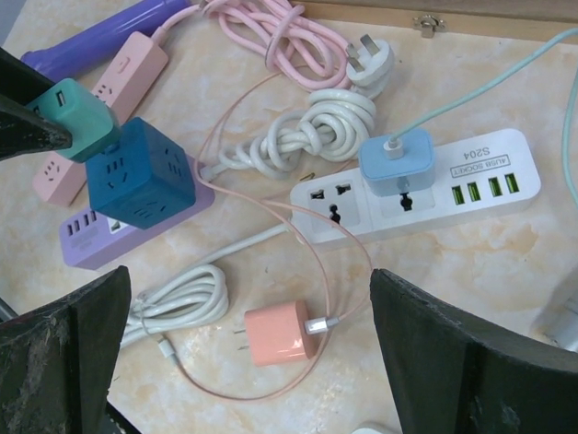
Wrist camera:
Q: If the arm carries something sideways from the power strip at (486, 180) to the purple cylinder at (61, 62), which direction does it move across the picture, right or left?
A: Left.
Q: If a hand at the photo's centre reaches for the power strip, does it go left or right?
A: Right.
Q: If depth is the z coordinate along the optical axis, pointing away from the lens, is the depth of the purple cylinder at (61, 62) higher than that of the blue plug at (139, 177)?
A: Yes.
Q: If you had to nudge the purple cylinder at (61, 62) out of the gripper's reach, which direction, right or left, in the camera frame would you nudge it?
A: Left.
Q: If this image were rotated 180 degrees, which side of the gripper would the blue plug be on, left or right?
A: Right.
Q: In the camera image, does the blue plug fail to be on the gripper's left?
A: No.
